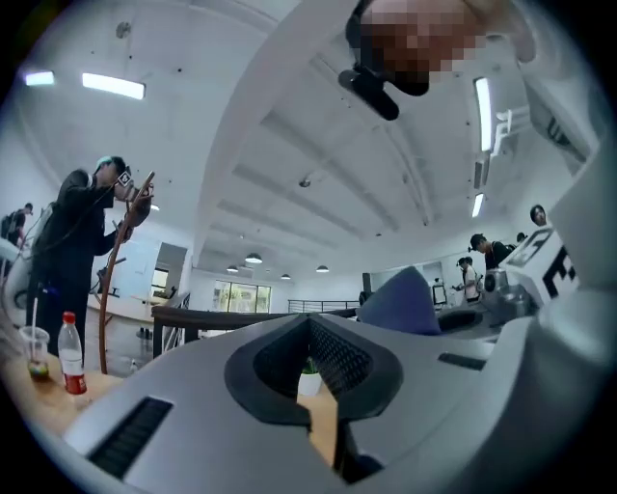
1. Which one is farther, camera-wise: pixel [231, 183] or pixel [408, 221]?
Pixel [408, 221].
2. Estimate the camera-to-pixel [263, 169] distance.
The depth is 2.96 meters.
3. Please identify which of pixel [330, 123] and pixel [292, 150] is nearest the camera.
Pixel [330, 123] is closest.
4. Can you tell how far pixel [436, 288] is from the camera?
Estimated at 2.87 meters.
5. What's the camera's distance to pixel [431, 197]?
It's roughly 3.12 meters from the lens.
